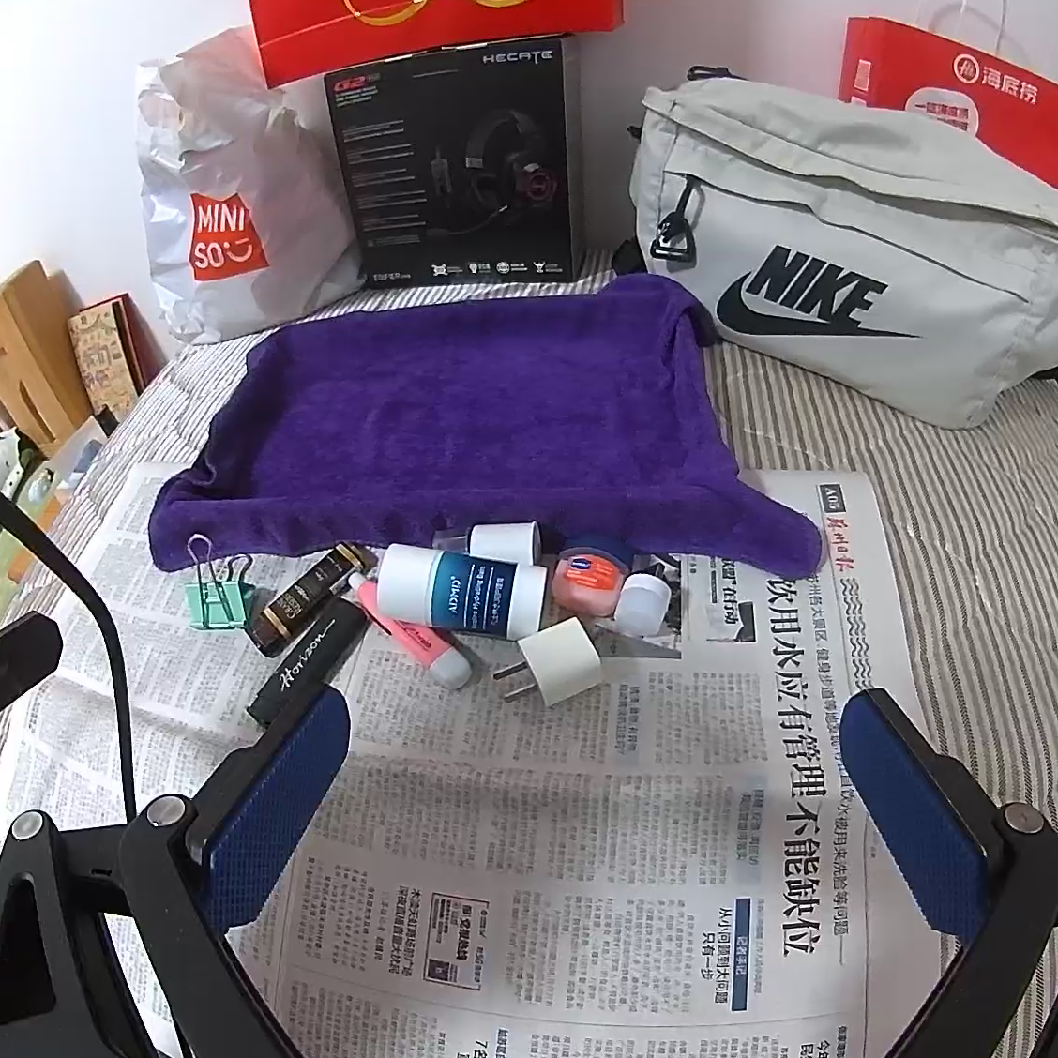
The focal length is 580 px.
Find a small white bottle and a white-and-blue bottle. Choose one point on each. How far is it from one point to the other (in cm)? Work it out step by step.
Small white bottle: at (642, 600), depth ~ 26.4 cm
White-and-blue bottle: at (460, 590), depth ~ 24.6 cm
Gap in the image plane ~ 8.1 cm
Depth gap = 26.4 - 24.6 = 1.8 cm
Total distance = sqrt(gap in the image plane**2 + depth gap**2) = sqrt(8.1**2 + 1.8**2) = 8.3 cm
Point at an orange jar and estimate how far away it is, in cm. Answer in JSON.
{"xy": [586, 582], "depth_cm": 27.0}
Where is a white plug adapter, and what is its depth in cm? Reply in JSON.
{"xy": [558, 661], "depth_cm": 23.8}
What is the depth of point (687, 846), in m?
0.203
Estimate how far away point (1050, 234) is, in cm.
24.6
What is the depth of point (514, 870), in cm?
19.8
